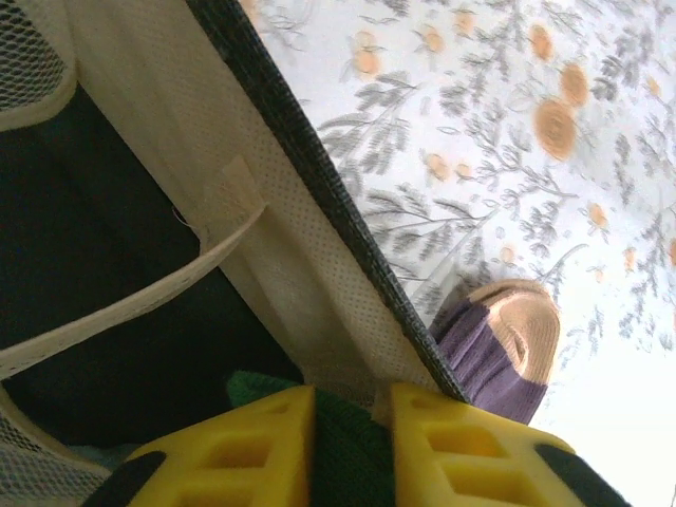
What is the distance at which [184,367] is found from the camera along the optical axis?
5.47 inches

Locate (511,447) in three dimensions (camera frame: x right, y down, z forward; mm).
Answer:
(27, 31, 65)

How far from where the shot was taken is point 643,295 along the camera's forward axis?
0.298 m

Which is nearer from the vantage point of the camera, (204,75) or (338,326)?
(204,75)

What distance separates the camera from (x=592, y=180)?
0.278 m

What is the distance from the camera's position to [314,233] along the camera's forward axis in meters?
0.081

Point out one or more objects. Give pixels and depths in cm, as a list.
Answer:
- purple sock (488, 364): 20.4 cm
- box (191, 117): 9.1 cm

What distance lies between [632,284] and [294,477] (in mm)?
314

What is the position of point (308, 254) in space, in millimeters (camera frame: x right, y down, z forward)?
(-7, 0, 86)

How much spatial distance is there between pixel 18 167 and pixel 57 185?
0.036ft

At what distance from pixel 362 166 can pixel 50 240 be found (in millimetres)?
126

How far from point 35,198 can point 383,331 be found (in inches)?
4.52

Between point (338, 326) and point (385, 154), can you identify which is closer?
point (338, 326)

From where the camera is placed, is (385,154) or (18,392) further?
(385,154)

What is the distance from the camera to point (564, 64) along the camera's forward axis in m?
0.272

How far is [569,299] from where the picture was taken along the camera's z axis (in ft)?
0.846

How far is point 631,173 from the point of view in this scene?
11.88 inches

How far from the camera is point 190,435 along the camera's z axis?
71mm
